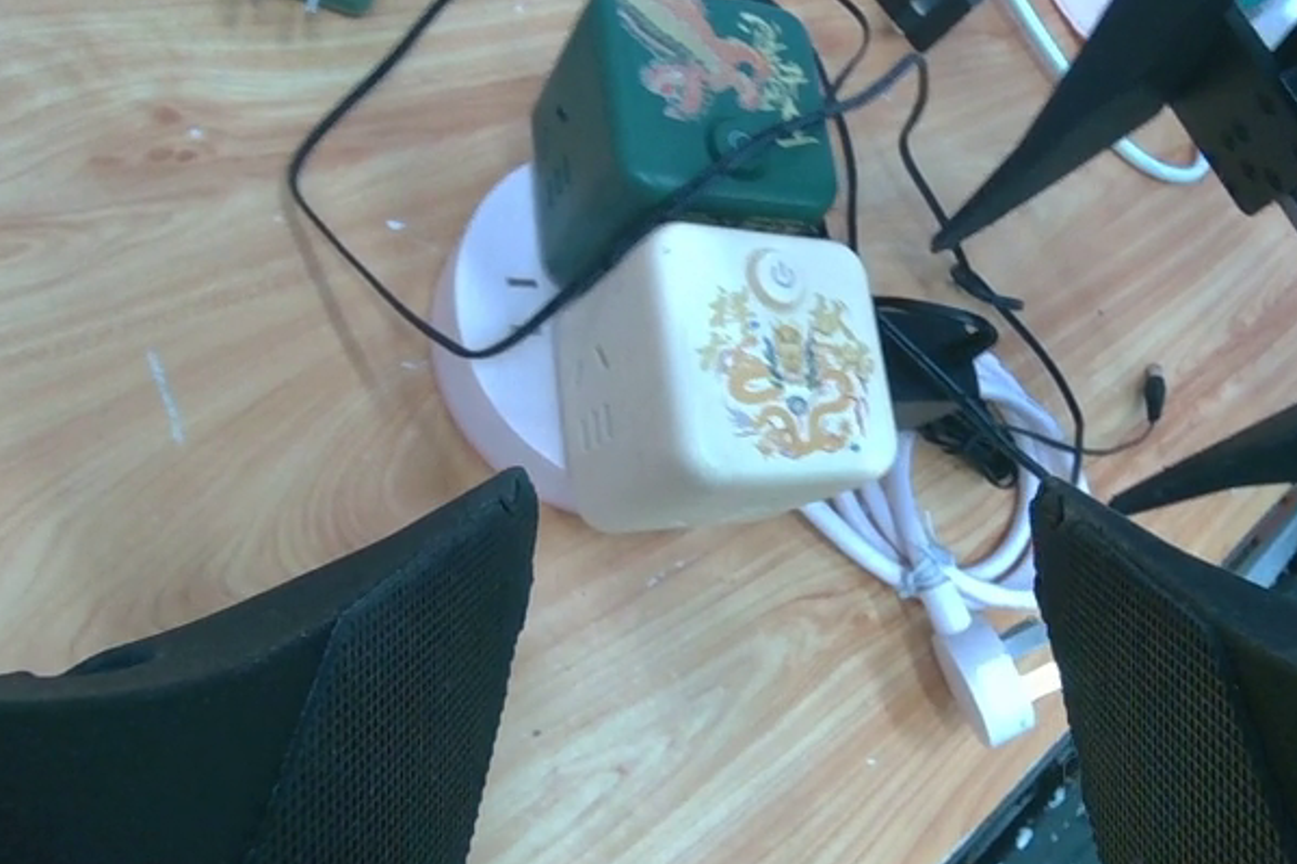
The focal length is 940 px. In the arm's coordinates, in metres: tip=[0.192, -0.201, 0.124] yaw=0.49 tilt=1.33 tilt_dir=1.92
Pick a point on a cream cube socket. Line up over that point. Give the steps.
Cream cube socket: pixel (717, 343)
Spot straight below the gripper: (552, 601)
Gap right in the image ≈ 0.001 m
Gap up in the image ≈ 0.038 m
Image right, in the arm's axes = (cos(yaw), sin(yaw)) = (cos(0.49), sin(0.49)) = (0.882, 0.471)
Image up, in the arm's axes = (-sin(yaw), cos(yaw)) = (-0.471, 0.882)
Move = gap right · image right + gap up · image up = 0.001 · (0.882, 0.471) + 0.038 · (-0.471, 0.882) = (-0.017, 0.034) m
New position = tip + move = (0.192, -0.201) + (-0.017, 0.034) = (0.175, -0.167) m
Length of the move = √((-0.017)² + 0.034²) = 0.038 m
Already lined up (within 0.02 m)? 0.038 ≥ 0.02, so no
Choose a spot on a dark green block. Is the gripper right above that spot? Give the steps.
Dark green block: pixel (687, 70)
Spot straight below the gripper: (552, 601)
Gap right in the image ≈ -0.011 m (as if seen from straight overhead; perspective puts the point's pixel right of the landing spot)
Gap up in the image ≈ 0.101 m
Image right, in the arm's axes = (cos(yaw), sin(yaw)) = (cos(0.49), sin(0.49)) = (0.882, 0.471)
Image up, in the arm's axes = (-sin(yaw), cos(yaw)) = (-0.471, 0.882)
Move = gap right · image right + gap up · image up = -0.011 · (0.882, 0.471) + 0.101 · (-0.471, 0.882) = (-0.057, 0.084) m
New position = tip + move = (0.192, -0.201) + (-0.057, 0.084) = (0.135, -0.117) m
Length of the move = √((-0.057)² + 0.084²) = 0.102 m
Lined up (within 0.02 m)? 0.102 ≥ 0.02, so no
